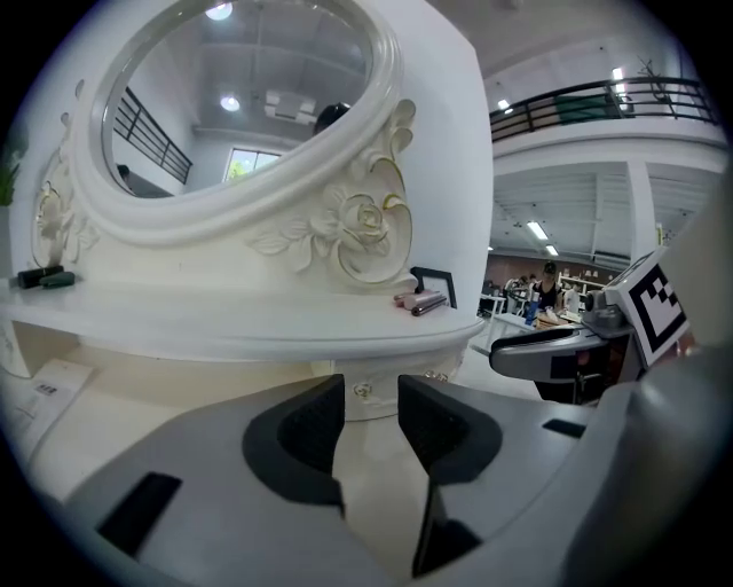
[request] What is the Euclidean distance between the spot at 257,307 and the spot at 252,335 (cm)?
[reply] Roughly 5.5 centimetres in a straight line.
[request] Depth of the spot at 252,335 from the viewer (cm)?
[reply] 8.4 centimetres from the camera.
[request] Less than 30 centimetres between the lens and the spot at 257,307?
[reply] Yes
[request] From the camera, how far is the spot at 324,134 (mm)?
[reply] Estimated at 157 millimetres.
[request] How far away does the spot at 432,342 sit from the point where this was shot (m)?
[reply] The camera is 0.122 metres from the spot at 432,342.
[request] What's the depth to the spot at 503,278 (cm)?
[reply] The depth is 404.6 centimetres.
